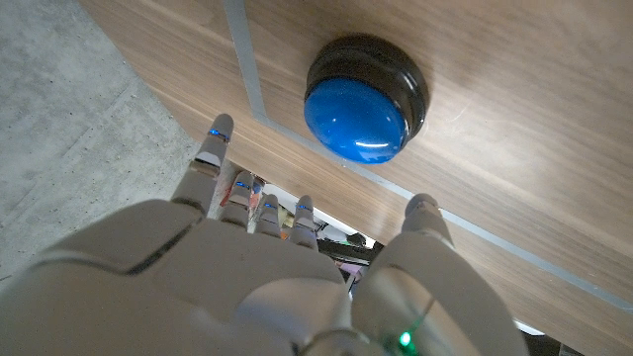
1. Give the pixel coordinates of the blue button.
x=358, y=117
